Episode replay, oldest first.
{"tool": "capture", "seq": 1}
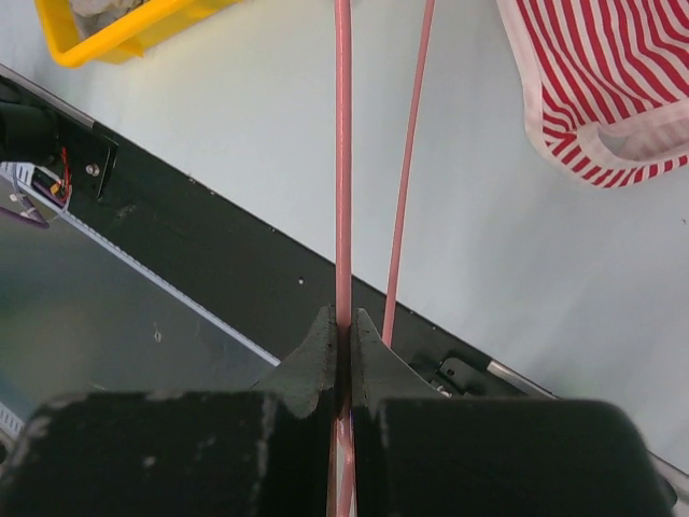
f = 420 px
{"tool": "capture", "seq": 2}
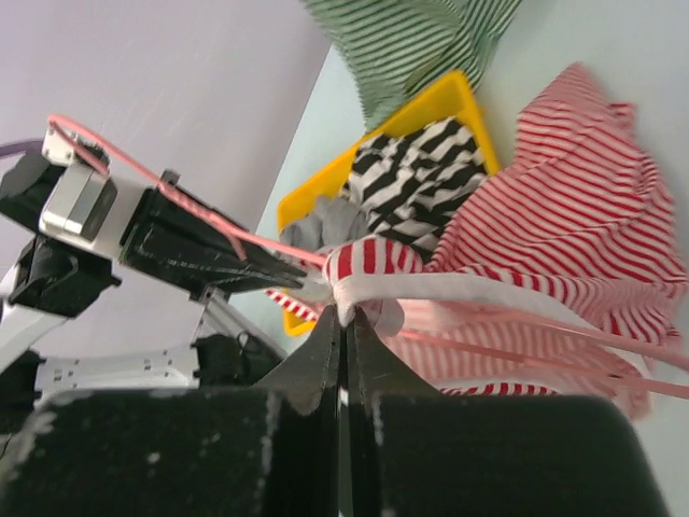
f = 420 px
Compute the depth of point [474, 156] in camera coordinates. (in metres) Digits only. 0.515
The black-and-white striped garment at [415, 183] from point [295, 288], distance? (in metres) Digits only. 0.286
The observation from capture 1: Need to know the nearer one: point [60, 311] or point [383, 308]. point [383, 308]
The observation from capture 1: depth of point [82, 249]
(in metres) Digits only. 0.509
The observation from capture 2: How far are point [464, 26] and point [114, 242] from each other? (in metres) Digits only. 0.502
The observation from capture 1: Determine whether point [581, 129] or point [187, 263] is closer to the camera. point [581, 129]
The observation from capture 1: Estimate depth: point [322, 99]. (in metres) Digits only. 0.372
